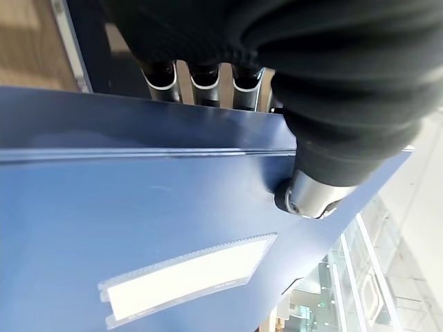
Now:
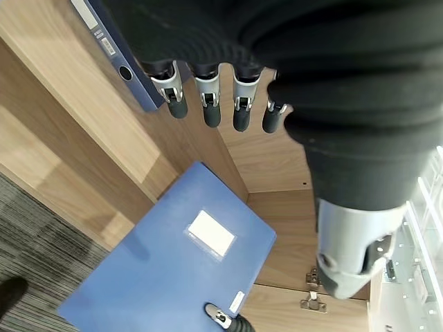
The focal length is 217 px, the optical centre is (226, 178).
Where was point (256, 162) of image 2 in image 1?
hidden
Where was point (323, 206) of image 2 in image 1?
on the gripper
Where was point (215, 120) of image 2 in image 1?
moved
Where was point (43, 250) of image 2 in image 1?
out of view
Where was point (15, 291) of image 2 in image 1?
out of view
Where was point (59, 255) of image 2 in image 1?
out of view
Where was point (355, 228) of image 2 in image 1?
on the gripper
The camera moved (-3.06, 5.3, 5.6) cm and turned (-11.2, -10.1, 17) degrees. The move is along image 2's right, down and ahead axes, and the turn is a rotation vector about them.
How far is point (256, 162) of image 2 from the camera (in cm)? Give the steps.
In image 1: hidden, so can't triangulate
Depth ≈ 76.1 cm
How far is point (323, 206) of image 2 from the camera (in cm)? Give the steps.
In image 1: it moves with the camera, so can't triangulate
Depth ≈ 6.8 cm
